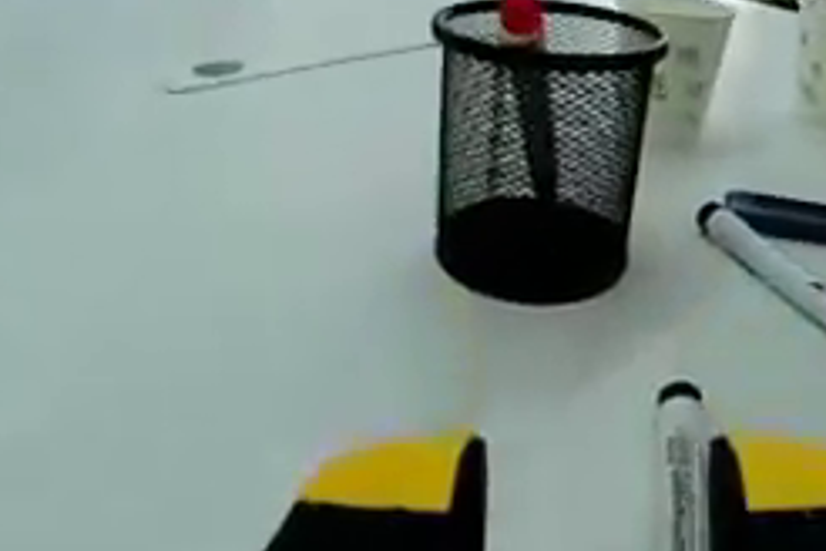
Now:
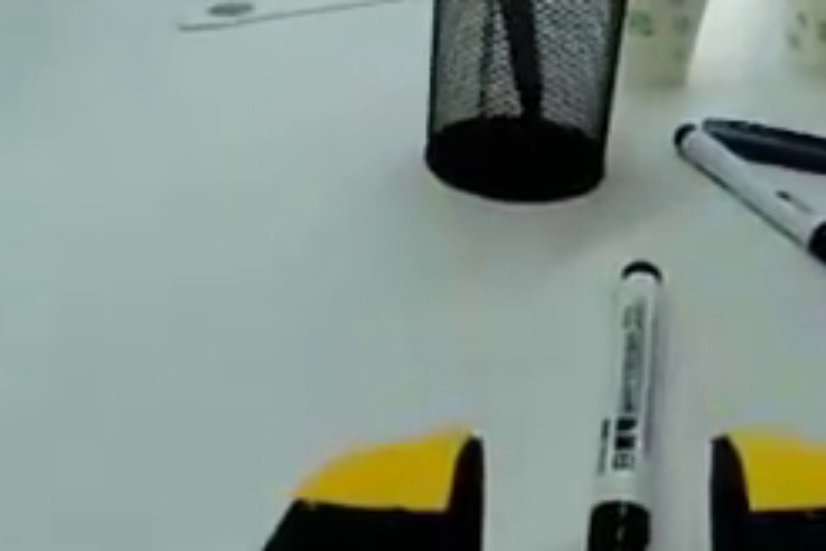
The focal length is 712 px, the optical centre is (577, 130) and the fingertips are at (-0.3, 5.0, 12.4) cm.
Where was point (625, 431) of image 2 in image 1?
out of view
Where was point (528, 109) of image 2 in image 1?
[542, 193]
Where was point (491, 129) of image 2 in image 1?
[504, 214]
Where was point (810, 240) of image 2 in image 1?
out of view
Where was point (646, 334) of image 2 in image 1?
[690, 469]
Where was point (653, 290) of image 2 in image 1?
[695, 416]
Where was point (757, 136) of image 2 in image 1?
[781, 210]
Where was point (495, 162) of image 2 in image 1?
[510, 257]
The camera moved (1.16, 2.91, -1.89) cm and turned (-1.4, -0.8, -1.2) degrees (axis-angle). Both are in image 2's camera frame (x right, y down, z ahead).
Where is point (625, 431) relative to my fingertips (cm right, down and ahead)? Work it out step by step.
In image 1: out of view, so can't triangulate
Estimated depth ≈ 16.3 cm
Right of the camera ≈ 1.2 cm
Down from the camera ≈ 7.4 cm
From the fingertips = (right, down, depth) − fingertips = (1.2, 7.4, 16.3) − (-0.3, 5.0, 12.4) = (1.5, 2.4, 3.9) cm
Between the fingers? no
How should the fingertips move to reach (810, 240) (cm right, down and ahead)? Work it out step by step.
In image 1: out of view, so can't triangulate
Estimated depth ≈ 26.9 cm
Right of the camera ≈ 9.2 cm
Down from the camera ≈ 4.3 cm
From the fingertips = (right, down, depth) − fingertips = (9.2, 4.3, 26.9) − (-0.3, 5.0, 12.4) = (9.5, -0.7, 14.5) cm
Between the fingers? no
